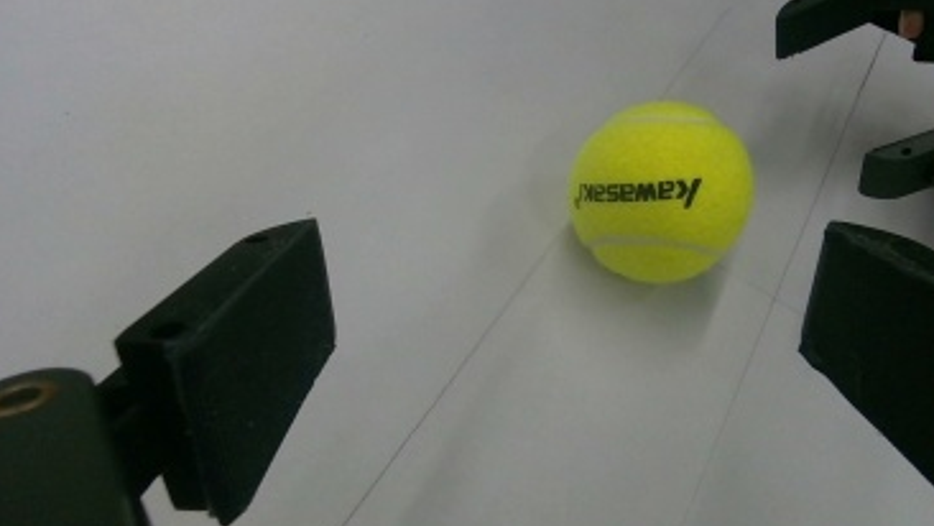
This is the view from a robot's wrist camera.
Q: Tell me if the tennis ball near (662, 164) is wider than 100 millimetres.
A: no
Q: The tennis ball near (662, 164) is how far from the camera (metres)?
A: 0.180 metres.
